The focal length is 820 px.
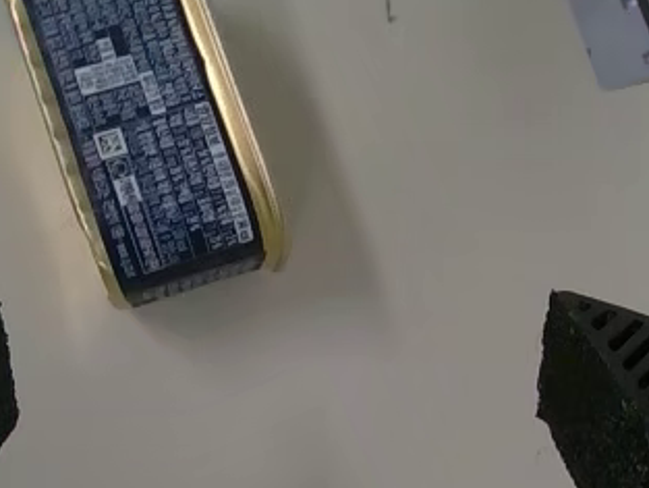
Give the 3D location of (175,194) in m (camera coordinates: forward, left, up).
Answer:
(0.215, 0.039, 0.013)

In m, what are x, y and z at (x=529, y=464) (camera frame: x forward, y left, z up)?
(0.271, -0.070, -0.075)

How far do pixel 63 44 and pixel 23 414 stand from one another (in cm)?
11.1

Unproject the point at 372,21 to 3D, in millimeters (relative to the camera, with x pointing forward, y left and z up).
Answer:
(298, -17, 78)

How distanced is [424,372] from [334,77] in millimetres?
107

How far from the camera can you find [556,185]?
298 millimetres

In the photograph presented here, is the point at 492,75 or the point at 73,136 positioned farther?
the point at 492,75

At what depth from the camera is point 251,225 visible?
0.721ft

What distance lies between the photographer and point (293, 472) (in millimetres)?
258

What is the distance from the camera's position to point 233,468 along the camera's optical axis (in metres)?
0.26

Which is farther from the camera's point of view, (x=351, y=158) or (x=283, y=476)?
(x=351, y=158)

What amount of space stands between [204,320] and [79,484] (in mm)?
64

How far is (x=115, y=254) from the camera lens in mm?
213

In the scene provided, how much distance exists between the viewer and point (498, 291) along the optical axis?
11.18 inches

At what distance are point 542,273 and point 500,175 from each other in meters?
0.04

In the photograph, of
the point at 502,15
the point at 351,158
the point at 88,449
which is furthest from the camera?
the point at 502,15

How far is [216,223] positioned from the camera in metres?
0.22

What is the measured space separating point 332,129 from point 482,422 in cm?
11.2

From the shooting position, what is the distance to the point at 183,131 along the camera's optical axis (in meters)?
0.22

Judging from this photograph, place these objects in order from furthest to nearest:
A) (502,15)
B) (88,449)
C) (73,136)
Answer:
(502,15), (88,449), (73,136)

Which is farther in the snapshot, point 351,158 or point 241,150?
point 351,158

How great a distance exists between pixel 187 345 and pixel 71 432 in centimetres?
4.5

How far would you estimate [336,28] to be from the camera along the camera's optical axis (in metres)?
0.29
